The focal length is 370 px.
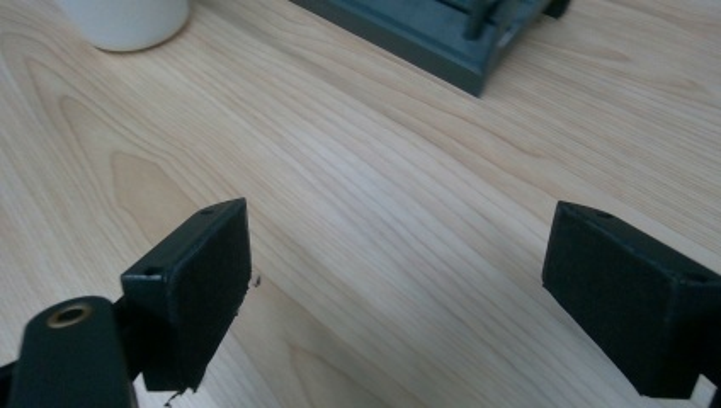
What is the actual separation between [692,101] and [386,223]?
0.549 feet

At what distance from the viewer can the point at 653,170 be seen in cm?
15.9

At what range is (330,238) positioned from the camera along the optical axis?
0.479 ft

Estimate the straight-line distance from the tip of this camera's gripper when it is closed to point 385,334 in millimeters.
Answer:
40

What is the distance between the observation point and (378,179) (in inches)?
6.34

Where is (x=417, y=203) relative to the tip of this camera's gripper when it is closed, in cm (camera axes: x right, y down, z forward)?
(1.5, -0.7, 4.1)

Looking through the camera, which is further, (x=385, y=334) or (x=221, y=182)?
(x=221, y=182)

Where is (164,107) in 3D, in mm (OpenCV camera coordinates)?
(-101, -49, 190)

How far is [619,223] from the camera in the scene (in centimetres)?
7.8

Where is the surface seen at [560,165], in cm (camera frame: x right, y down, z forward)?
(8.8, -1.7, 16.2)

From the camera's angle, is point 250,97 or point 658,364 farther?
point 250,97

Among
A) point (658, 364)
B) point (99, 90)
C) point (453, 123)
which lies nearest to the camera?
point (658, 364)

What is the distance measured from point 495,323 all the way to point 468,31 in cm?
13.8

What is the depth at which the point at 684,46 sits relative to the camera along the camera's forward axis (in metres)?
0.204

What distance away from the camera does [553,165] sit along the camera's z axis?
0.162 meters

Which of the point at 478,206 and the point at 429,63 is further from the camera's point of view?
the point at 429,63

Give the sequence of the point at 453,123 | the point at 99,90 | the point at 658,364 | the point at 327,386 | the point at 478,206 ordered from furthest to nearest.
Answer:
the point at 99,90 → the point at 453,123 → the point at 478,206 → the point at 327,386 → the point at 658,364

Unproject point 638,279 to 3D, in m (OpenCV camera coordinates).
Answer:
(0.051, 0.014, 0.067)

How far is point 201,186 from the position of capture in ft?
0.531

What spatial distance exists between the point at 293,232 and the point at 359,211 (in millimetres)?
28

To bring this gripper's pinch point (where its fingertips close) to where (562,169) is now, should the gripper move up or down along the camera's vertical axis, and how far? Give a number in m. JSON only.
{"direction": "up", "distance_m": 0.022}

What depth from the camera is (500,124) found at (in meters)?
0.176

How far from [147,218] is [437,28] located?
0.546ft

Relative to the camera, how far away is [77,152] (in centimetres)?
17.5

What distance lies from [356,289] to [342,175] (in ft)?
0.171

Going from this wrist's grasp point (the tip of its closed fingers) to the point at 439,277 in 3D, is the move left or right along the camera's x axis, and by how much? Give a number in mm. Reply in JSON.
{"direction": "right", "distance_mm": 20}

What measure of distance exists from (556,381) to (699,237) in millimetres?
85
